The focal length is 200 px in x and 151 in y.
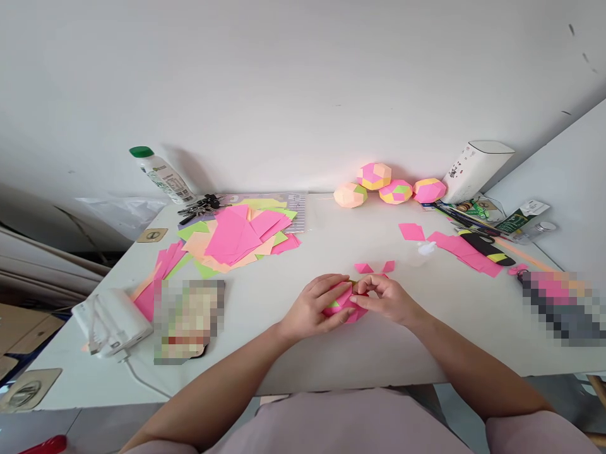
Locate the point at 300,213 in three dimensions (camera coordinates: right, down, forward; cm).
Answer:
(-0.5, -5.2, 59.0)

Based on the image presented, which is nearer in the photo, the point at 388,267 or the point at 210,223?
the point at 388,267

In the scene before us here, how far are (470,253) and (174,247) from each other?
71.2cm

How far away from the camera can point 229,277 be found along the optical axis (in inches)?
18.06

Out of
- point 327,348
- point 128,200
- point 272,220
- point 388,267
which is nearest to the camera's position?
point 327,348

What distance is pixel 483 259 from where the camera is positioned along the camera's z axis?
1.331 feet

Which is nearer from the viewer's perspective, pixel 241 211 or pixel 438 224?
pixel 438 224

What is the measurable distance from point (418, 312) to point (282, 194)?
549 mm

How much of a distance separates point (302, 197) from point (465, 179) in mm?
457

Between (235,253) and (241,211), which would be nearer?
(235,253)

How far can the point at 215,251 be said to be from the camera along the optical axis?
0.511m

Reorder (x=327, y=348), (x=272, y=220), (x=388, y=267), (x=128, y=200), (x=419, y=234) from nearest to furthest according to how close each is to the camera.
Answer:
(x=327, y=348), (x=388, y=267), (x=419, y=234), (x=272, y=220), (x=128, y=200)

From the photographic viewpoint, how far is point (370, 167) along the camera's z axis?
51.6cm

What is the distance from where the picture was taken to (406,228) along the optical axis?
1.649ft

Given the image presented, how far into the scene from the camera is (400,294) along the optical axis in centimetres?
27.4

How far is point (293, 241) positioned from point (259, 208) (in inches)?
7.39

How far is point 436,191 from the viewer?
515 mm

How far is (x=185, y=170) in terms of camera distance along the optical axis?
63.1cm

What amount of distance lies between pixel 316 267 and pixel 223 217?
1.061 feet

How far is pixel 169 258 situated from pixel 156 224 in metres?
0.171

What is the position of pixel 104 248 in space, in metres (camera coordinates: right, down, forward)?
(-0.802, 0.119, 0.970)

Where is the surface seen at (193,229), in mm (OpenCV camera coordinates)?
(-279, 7, 577)

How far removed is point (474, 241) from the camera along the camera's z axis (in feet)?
1.460
